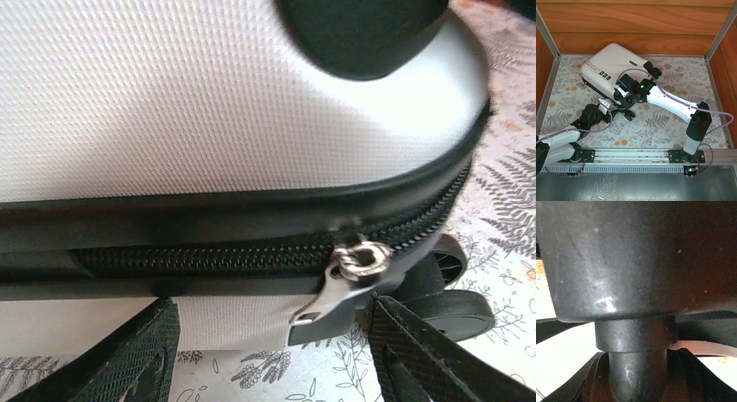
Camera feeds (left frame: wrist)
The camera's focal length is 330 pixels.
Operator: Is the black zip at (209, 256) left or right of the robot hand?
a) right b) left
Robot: b)
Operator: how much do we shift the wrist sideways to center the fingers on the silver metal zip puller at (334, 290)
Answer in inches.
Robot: right: 0.6 in
